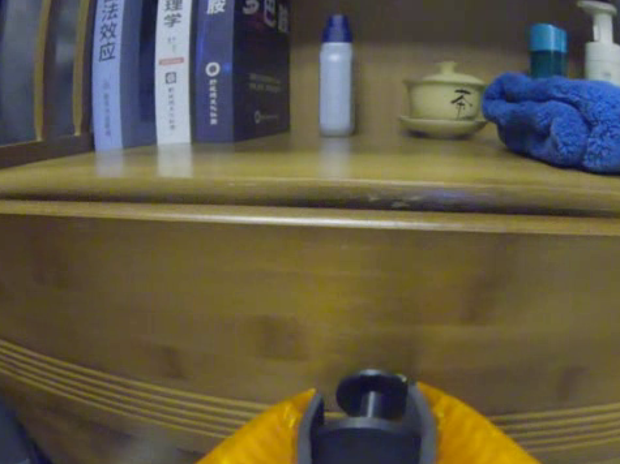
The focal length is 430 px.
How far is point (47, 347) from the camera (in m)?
0.160
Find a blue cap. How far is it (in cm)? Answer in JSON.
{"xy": [548, 38], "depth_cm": 36.0}
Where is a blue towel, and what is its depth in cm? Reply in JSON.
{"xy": [595, 125], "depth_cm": 17.9}
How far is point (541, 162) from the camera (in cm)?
23.3
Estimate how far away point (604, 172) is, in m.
0.188
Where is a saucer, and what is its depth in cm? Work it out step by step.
Position in the image: (427, 125)
Endpoints: (403, 125), (479, 129)
Size in the image = √((479 − 403)² + (129 − 125)²) = 76 px
Real size ≈ 7.1 cm
Distance = focal length × real size / size in the image = 430 × 7.1 / 76 = 40.2 cm
